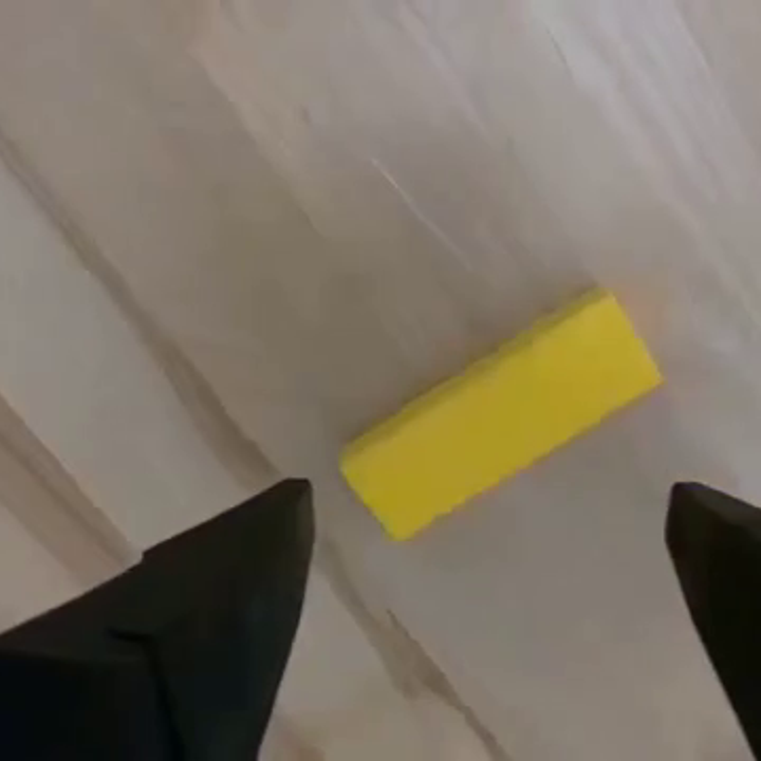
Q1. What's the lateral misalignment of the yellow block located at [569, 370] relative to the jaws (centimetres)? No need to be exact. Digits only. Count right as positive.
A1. +2

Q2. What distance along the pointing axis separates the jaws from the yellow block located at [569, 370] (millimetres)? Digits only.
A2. 44

